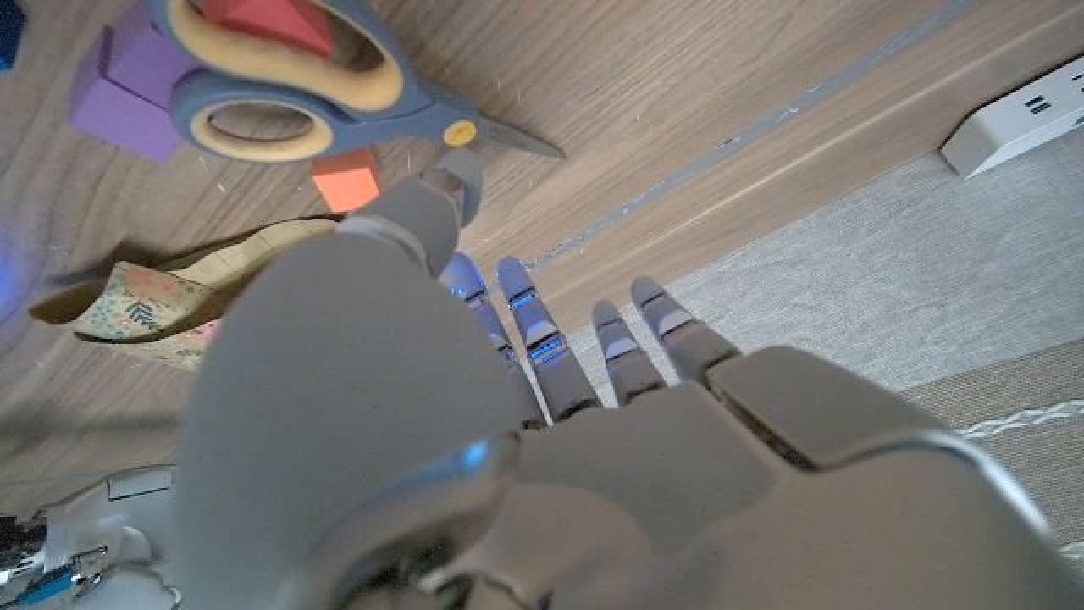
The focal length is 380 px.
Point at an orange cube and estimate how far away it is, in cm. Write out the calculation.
Pixel: (344, 178)
Endpoints: (318, 189), (377, 173)
Size in the image = sqrt((377 - 318)^2 + (189 - 173)^2) = 61 px
Actual size: about 3.0 cm
Depth = focal length * actual size / size in the image = 380 * 3.0 / 61 = 18.7 cm
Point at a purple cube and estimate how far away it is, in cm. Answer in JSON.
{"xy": [127, 110], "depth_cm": 13.6}
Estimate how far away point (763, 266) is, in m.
0.527
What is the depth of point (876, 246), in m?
0.470
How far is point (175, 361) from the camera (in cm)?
24.9
